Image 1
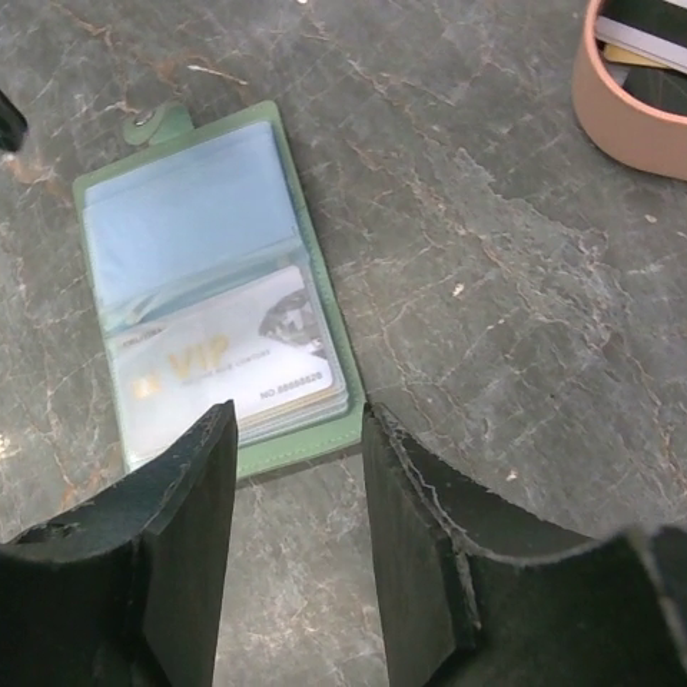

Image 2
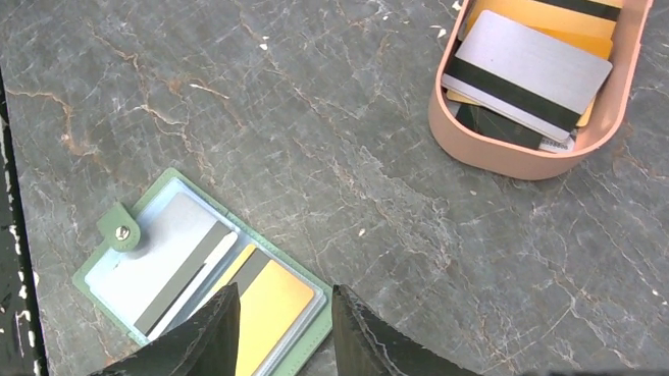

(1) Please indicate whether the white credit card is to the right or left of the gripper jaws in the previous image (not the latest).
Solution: left
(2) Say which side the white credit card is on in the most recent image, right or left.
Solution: right
